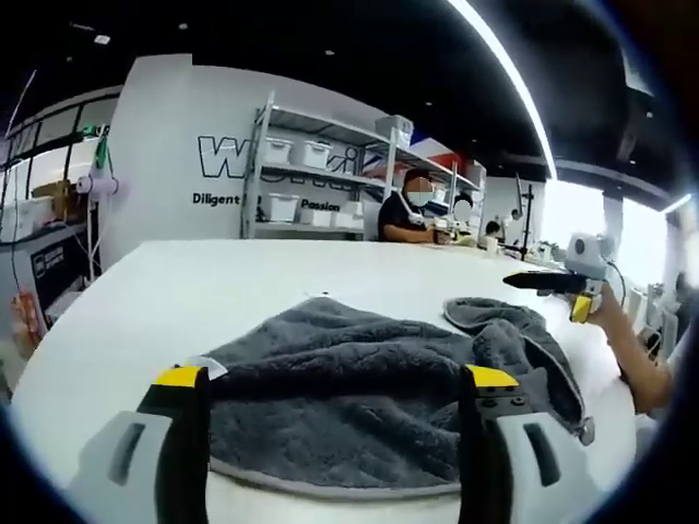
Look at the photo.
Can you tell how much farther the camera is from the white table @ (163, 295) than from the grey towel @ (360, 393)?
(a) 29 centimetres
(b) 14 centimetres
b
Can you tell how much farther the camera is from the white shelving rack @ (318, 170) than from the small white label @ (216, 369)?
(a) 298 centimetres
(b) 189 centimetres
b
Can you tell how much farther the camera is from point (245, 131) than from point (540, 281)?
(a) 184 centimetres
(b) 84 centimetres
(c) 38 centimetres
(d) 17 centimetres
a
